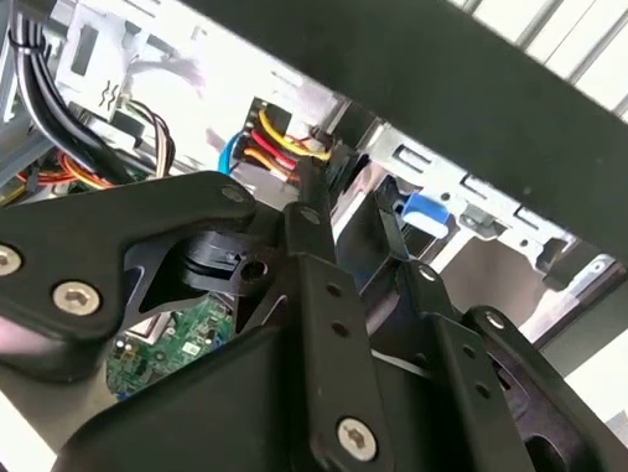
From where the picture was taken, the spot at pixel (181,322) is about 40 cm away.
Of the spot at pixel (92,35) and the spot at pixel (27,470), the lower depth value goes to the spot at pixel (27,470).
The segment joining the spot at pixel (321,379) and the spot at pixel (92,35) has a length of 24 cm.
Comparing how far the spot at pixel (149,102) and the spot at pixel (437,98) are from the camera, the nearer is the spot at pixel (437,98).
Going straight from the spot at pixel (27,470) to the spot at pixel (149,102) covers 29 cm.
